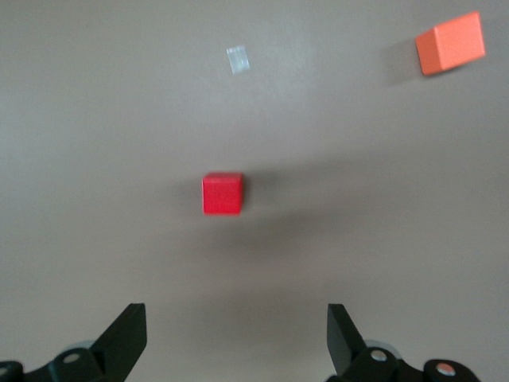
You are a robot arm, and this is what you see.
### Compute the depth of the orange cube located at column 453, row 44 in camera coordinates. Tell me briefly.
Maybe 35.0 cm.

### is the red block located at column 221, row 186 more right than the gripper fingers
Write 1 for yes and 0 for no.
0

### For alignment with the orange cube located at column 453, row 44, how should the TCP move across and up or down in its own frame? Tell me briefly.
Shift 23.6 cm to the right and 21.8 cm up.

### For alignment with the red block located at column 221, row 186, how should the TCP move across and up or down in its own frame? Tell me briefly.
You'd move 3.6 cm to the left and 5.2 cm up.

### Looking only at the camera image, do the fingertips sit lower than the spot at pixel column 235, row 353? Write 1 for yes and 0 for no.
0.

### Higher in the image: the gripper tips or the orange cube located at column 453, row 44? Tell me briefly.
The orange cube located at column 453, row 44 is higher in the image.

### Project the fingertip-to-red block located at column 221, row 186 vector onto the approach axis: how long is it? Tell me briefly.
Something like 23.6 cm.

